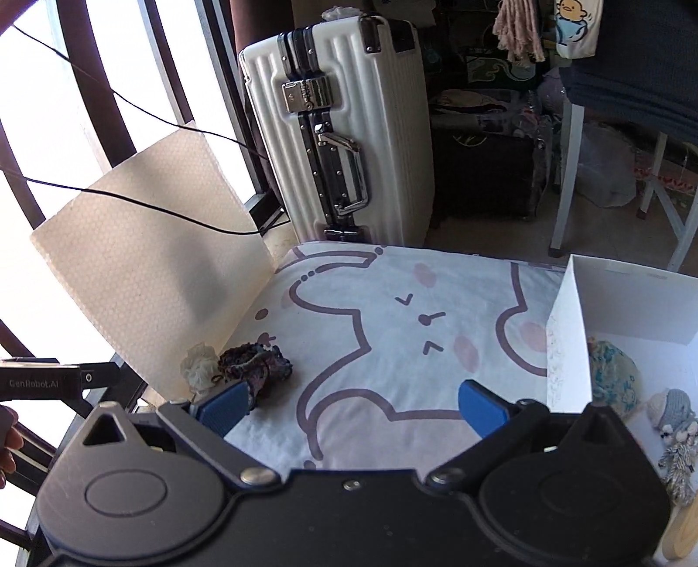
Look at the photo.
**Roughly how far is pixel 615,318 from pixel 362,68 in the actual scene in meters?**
Straight-line distance, pixel 615,318 to pixel 362,68: 0.450 m.

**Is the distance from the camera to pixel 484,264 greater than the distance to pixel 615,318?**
Yep.

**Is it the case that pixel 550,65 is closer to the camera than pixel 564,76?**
Nope.

